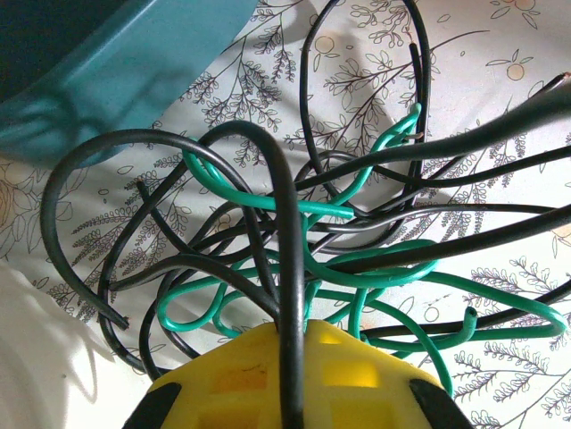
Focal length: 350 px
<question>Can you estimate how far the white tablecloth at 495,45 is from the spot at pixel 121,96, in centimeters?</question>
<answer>16.6 centimeters</answer>
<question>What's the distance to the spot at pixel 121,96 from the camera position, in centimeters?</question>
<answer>12.2 centimeters</answer>
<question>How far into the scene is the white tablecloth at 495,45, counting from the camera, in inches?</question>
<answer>6.4 inches</answer>
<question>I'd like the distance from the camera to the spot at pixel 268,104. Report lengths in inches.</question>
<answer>6.2 inches</answer>
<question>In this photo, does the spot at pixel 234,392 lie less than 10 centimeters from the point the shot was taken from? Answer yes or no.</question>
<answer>yes</answer>
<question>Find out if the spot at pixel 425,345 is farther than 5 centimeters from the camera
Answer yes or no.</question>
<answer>yes</answer>
